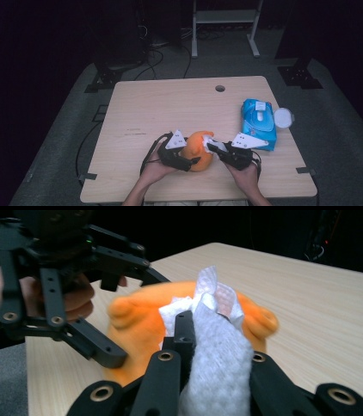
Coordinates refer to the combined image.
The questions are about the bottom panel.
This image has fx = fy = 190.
farther from viewpoint the spot at (81, 229) vs the spot at (249, 378):
The spot at (81, 229)
camera-to-white wipe at (218, 360) distance:
6 cm
distance between the spot at (81, 229) and the spot at (190, 387):
17 cm
Euclidean distance the white wipe at (218, 360) to the spot at (57, 323):
11 cm
depth to the spot at (77, 240):
16 cm
the spot at (208, 348) distance from lens:
7 cm
